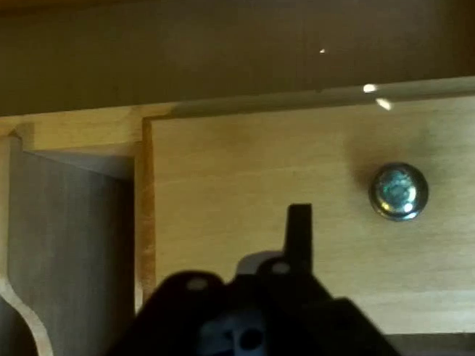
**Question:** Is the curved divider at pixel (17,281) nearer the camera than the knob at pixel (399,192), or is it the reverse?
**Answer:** the knob

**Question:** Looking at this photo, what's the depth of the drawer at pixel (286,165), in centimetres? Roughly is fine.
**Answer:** about 21 centimeters

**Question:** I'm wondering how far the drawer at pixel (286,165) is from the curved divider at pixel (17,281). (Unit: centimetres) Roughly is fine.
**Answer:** about 14 centimeters

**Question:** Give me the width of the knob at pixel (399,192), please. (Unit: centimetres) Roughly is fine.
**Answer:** about 2 centimeters

